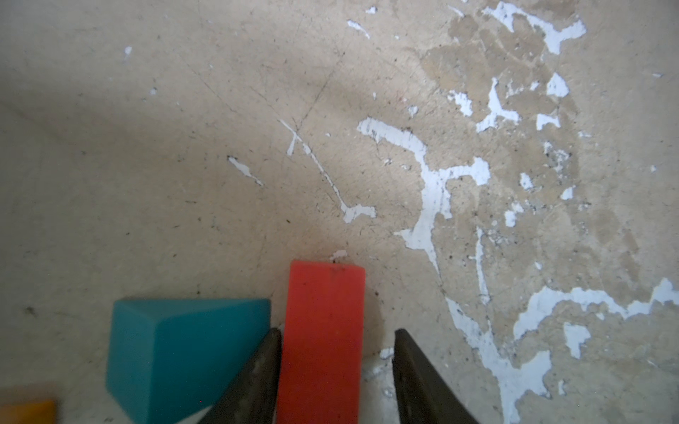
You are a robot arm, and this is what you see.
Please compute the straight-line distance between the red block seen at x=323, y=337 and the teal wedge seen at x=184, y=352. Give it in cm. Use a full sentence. The distance of the red block seen at x=323, y=337 from the teal wedge seen at x=184, y=352 is about 4.4 centimeters.
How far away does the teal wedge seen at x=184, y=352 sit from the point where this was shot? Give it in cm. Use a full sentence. From where the picture was taken, the teal wedge seen at x=184, y=352 is about 7.4 centimeters away.
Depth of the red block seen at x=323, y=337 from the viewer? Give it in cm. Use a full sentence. In this image, the depth of the red block seen at x=323, y=337 is roughly 8.6 centimeters.
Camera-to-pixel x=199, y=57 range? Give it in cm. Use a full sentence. The distance between the lens and pixel x=199, y=57 is 10.8 centimeters.
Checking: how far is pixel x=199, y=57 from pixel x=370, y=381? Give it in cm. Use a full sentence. The vector from pixel x=199, y=57 to pixel x=370, y=381 has a length of 15.4 centimeters.
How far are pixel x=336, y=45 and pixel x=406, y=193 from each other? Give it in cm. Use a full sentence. A straight line from pixel x=336, y=45 to pixel x=406, y=193 would be 7.7 centimeters long.
